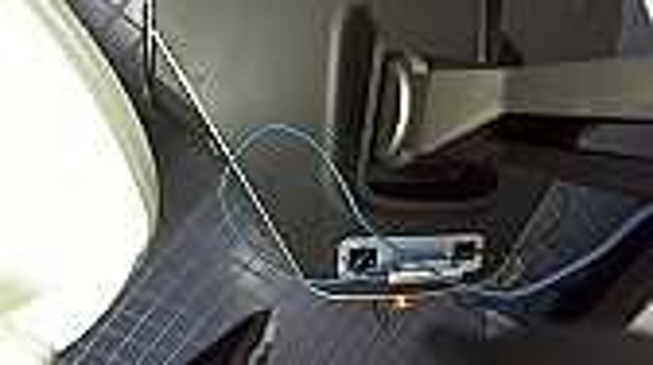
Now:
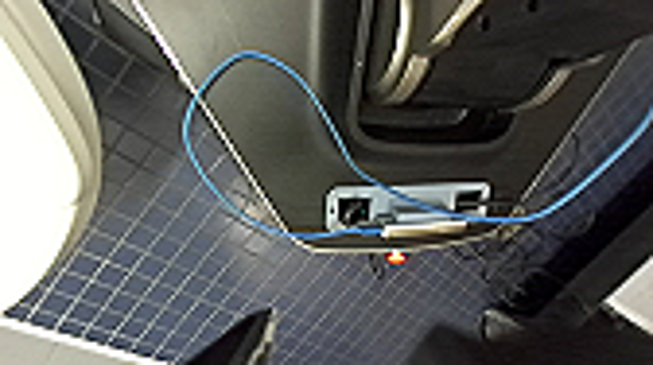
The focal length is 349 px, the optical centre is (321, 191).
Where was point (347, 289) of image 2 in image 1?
[351, 339]
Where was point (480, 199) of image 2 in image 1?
[475, 249]
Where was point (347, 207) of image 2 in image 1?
[356, 257]
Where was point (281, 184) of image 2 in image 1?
[300, 235]
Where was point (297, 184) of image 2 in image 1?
[313, 235]
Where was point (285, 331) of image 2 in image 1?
out of view
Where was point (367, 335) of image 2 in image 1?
out of view
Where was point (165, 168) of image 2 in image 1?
[183, 219]
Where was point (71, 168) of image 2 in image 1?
[144, 223]
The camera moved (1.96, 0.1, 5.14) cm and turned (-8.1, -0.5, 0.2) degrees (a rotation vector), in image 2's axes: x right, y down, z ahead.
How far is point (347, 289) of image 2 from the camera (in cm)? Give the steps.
In image 1: (351, 339)
Lens distortion: small
With the camera's turn undone = (351, 339) rotated by (8.1, 0.5, -0.2) degrees = (353, 284)
Shift in x = 353 - 347 = 6 px, too small to triangulate
Estimated depth ≈ 89.2 cm
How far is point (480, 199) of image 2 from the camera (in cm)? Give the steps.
In image 1: (475, 249)
Lens distortion: small
With the camera's turn undone = (475, 249) rotated by (8.1, 0.5, -0.2) degrees = (477, 199)
Shift in x = 477 - 480 = -3 px, too small to triangulate
Estimated depth ≈ 45.0 cm
